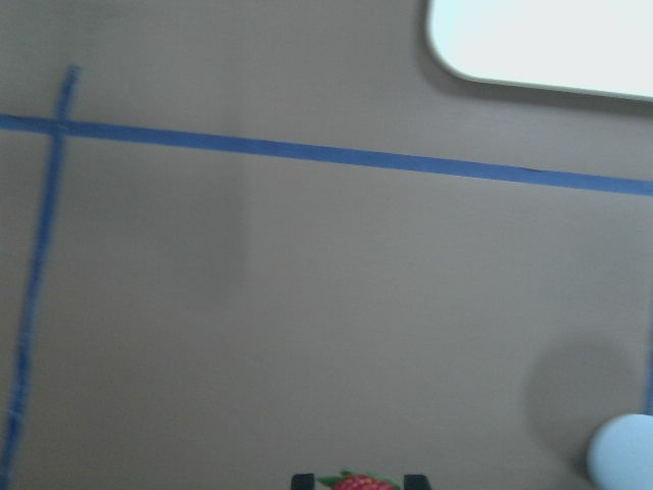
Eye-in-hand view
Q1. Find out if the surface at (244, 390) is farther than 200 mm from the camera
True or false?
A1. true

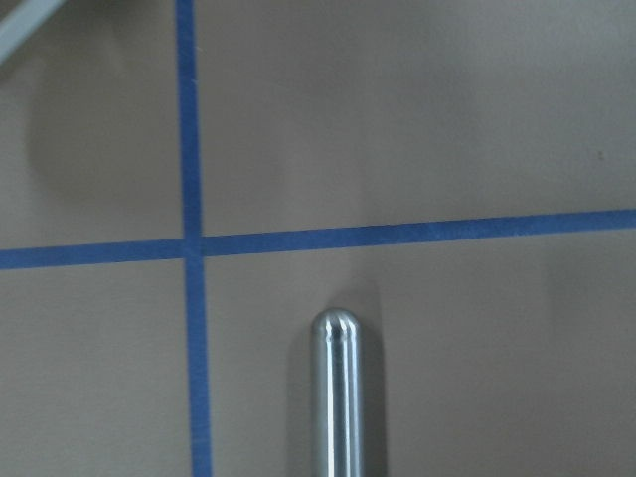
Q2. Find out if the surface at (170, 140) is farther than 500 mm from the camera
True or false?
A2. false

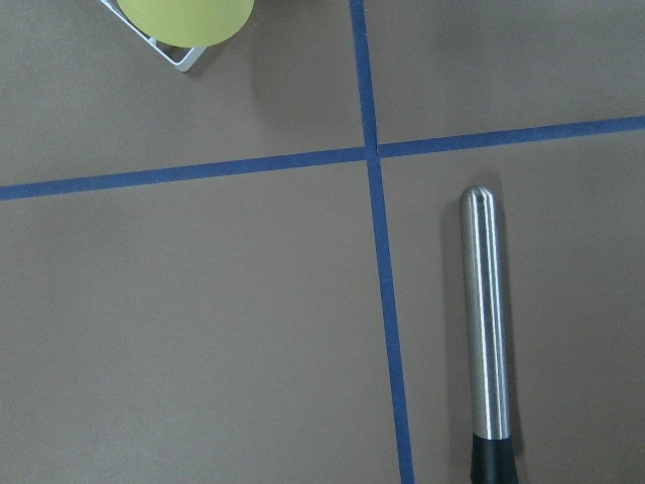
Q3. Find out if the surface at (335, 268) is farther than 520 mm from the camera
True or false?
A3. false

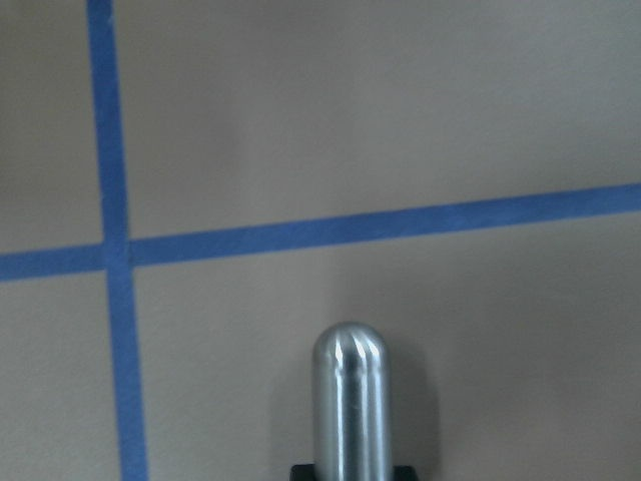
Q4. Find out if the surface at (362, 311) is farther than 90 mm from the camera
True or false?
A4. true

